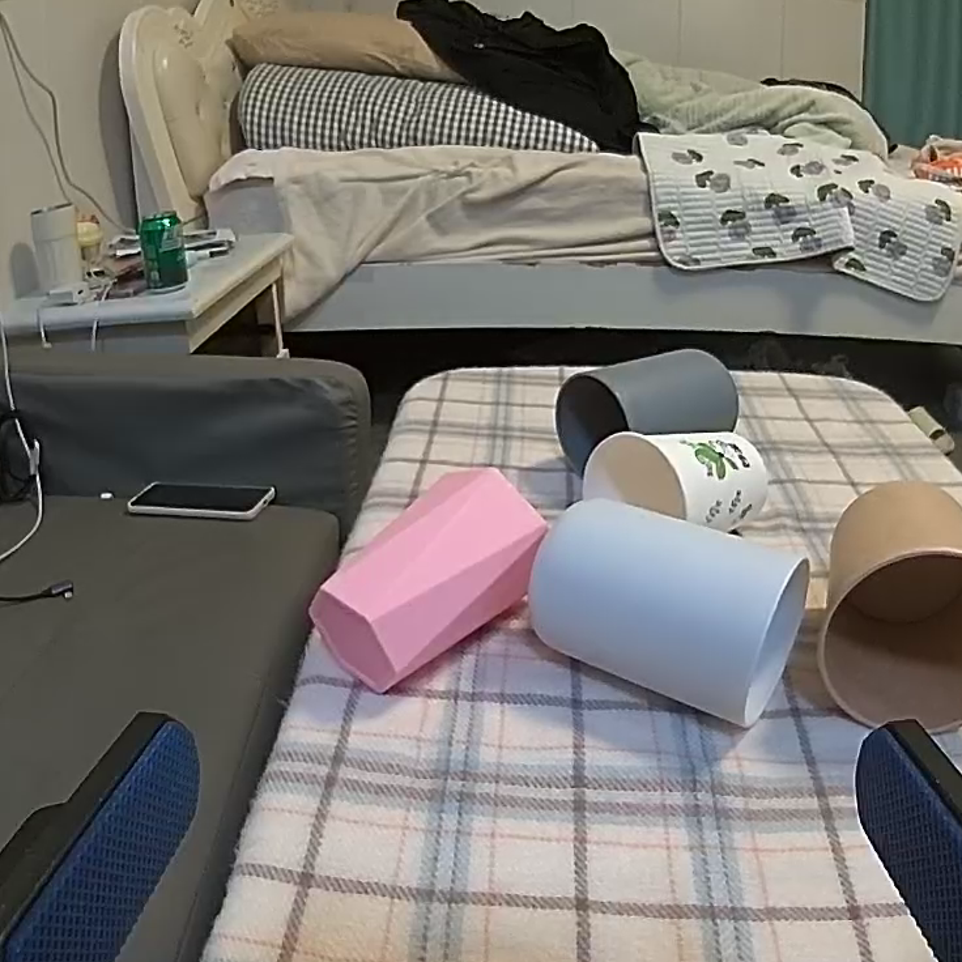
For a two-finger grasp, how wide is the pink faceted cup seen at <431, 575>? 0.058 meters
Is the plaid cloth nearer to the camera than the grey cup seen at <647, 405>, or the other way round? the plaid cloth
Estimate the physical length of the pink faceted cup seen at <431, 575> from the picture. 0.108 meters
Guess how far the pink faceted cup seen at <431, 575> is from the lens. 0.323 meters
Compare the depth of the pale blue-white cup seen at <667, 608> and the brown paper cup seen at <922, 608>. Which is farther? the brown paper cup
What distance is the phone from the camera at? 0.860 meters
